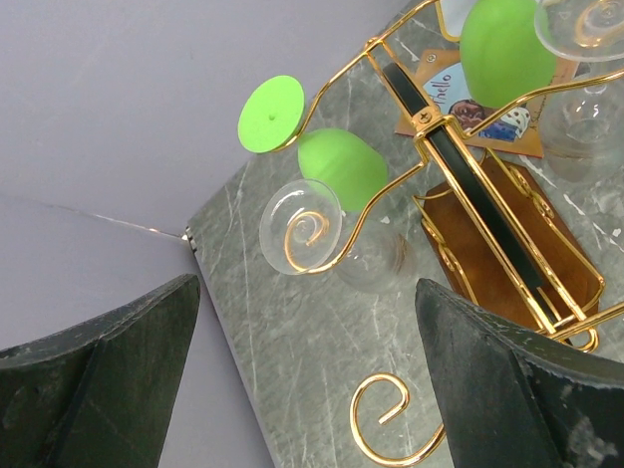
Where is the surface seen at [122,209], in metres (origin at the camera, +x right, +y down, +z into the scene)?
(-0.329, -0.042, 0.671)

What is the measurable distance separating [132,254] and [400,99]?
55.4 centimetres

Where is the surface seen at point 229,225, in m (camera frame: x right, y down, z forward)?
(-0.149, -0.015, 0.708)

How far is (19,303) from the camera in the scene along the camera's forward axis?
0.453 meters

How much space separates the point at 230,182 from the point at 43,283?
0.346 meters

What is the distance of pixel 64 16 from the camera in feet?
1.405

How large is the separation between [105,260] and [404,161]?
0.476 meters

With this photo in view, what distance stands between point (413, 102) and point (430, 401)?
366mm

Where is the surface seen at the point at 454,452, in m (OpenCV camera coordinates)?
(0.041, 0.062, 0.110)

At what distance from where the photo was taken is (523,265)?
0.209 meters

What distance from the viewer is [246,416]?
23.89 inches

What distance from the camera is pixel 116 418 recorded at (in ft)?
0.288

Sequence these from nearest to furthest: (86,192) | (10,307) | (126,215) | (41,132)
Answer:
(10,307) < (41,132) < (86,192) < (126,215)

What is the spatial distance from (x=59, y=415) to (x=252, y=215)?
0.621 meters

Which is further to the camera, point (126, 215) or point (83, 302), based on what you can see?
point (126, 215)

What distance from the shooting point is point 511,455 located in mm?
78

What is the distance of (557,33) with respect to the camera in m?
0.219

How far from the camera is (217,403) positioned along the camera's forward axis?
58.1 centimetres

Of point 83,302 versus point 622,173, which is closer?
point 622,173

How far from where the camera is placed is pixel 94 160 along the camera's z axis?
0.575 metres

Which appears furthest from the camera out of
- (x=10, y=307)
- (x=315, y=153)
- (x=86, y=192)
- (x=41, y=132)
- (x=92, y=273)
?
(x=86, y=192)

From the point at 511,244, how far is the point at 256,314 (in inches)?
18.96
